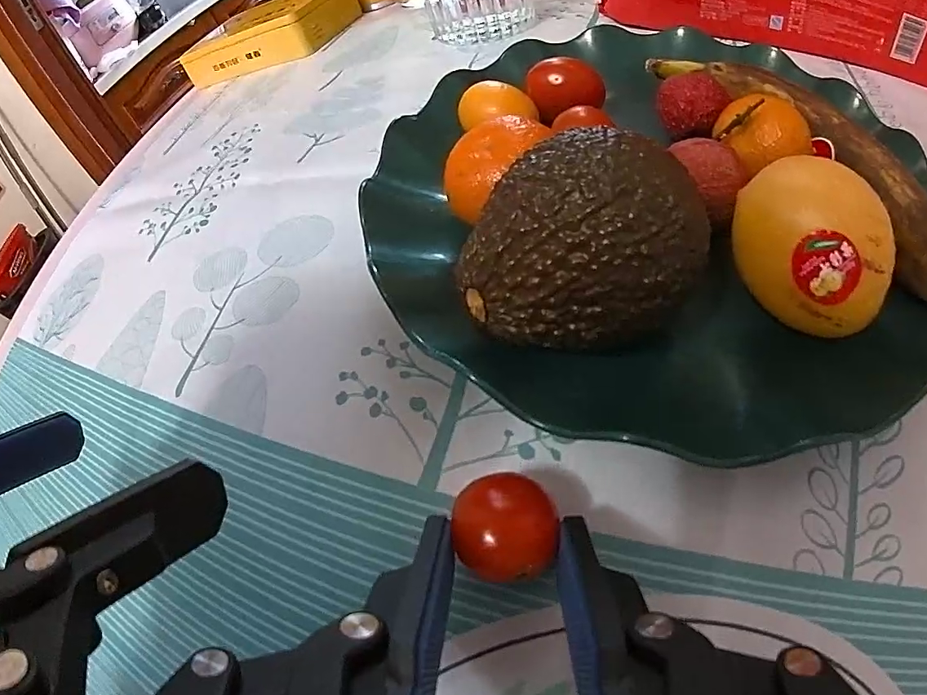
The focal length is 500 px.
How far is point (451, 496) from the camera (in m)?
0.145
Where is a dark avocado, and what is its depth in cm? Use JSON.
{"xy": [590, 242], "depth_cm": 10.8}
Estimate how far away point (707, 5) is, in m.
0.225
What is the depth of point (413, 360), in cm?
16.8
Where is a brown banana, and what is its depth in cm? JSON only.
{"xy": [907, 201], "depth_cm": 11.5}
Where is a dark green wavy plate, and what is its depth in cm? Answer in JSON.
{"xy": [726, 386], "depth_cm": 13.5}
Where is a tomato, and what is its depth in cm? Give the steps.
Pixel: (503, 518)
Opposite edges: (504, 472), (504, 581)
Span in pixels = 581 − 472 = 109 px
True span ≈ 2.7 cm
Distance from the camera = focal length × true span ÷ span in pixels = 500 × 2.7 ÷ 109 = 12.4 cm
